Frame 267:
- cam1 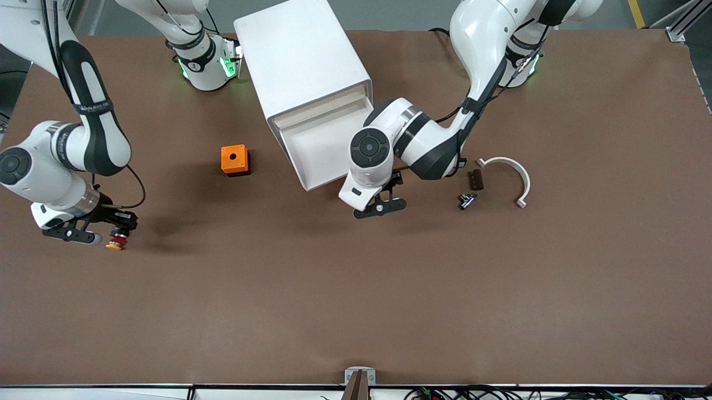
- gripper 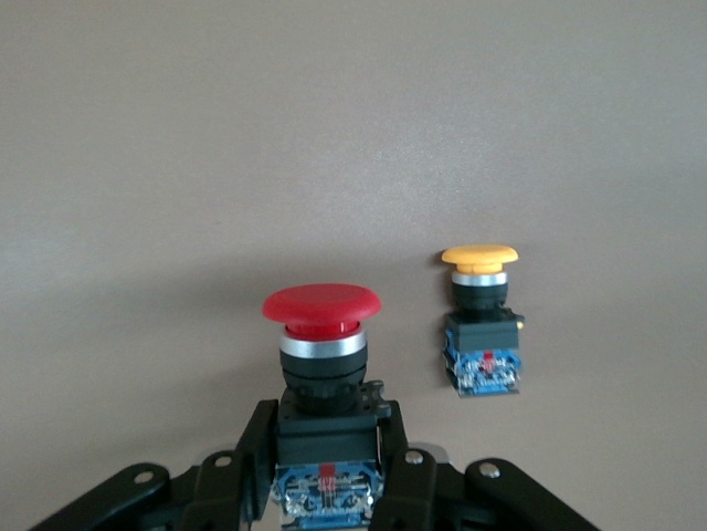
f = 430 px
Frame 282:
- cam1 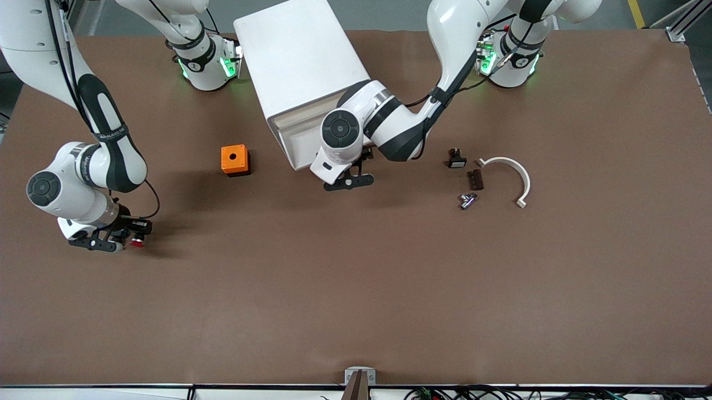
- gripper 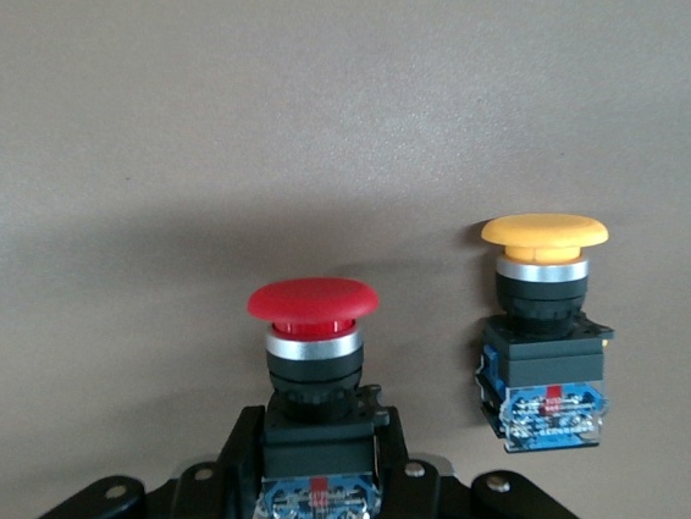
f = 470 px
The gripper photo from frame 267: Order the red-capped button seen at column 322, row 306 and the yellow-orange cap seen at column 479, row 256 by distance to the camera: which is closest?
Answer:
the red-capped button
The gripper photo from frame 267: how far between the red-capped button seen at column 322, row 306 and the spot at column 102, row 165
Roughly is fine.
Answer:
about 0.18 m
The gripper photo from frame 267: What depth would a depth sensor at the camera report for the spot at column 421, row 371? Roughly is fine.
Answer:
about 0.25 m
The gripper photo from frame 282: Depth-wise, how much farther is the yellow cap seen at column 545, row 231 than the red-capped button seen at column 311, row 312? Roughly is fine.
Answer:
about 0.02 m
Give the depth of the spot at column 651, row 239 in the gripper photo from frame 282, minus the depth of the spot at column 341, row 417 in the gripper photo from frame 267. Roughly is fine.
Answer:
0.04 m
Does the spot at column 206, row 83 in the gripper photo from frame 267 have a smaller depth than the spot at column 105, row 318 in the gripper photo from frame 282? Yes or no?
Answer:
no
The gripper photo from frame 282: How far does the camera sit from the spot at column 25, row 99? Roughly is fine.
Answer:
about 0.16 m
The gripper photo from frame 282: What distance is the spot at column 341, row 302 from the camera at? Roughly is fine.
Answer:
about 0.13 m
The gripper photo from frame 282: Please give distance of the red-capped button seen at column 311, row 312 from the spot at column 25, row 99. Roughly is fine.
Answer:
about 0.13 m
